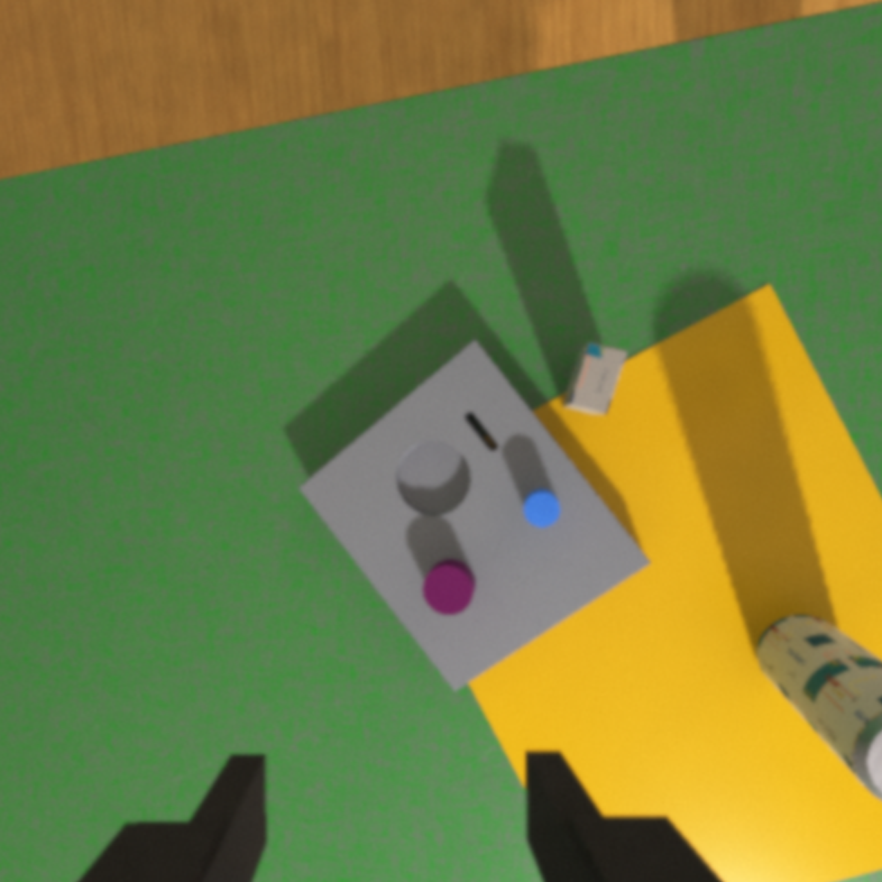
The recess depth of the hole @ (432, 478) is 1.1cm.
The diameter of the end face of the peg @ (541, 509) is 2.2cm.
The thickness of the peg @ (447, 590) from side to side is 3.4cm.
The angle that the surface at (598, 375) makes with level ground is 0°.
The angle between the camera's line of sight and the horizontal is 81°.
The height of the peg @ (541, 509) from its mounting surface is 2.2cm.
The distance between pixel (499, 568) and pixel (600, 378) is 14.8cm.
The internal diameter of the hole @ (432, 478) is 5.3cm.
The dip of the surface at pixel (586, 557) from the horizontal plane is 0°.
